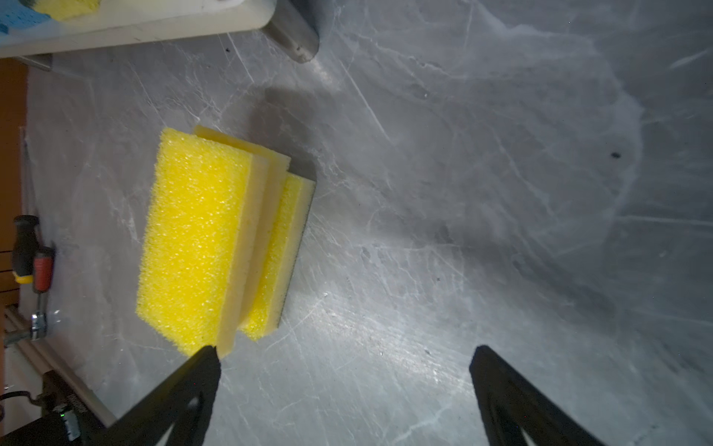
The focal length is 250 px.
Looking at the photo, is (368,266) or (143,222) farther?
(143,222)

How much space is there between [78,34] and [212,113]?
4.03 inches

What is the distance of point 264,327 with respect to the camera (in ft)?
0.595

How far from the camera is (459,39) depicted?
0.457 feet

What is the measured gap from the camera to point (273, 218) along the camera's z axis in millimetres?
163

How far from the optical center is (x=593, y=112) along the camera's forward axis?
11.6 cm

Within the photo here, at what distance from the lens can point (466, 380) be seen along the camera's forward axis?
0.141 meters

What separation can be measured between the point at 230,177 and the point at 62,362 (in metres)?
0.492

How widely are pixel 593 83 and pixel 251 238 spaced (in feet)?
0.605

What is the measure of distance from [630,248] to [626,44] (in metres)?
0.085

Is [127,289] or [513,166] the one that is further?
[127,289]

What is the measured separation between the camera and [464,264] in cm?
14.1

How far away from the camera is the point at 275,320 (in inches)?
7.49

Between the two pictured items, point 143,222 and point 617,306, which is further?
point 143,222

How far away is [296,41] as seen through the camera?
0.163 metres

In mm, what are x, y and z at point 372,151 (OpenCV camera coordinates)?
(16, -39, 162)

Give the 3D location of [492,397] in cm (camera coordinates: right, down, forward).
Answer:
(4.8, 5.6, 8.3)
